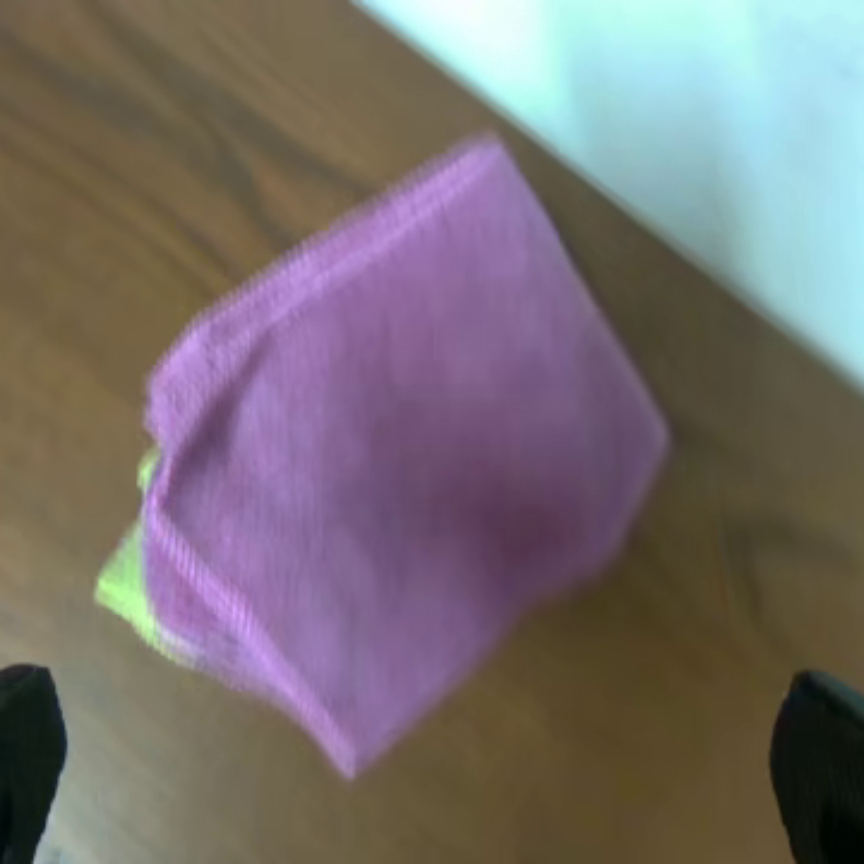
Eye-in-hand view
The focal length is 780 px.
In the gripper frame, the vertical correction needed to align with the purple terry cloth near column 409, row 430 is 0.9 inches down.
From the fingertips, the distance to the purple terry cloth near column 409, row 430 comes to 5.0 inches.
